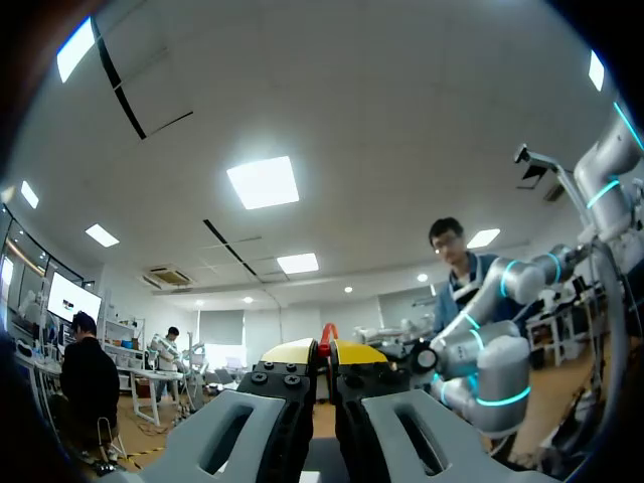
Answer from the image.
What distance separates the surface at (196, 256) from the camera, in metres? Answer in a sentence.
Measured from the camera, the surface at (196, 256) is 2.89 metres away.
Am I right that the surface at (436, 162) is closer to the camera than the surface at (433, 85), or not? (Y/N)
N
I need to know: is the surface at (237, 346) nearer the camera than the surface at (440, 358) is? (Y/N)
N
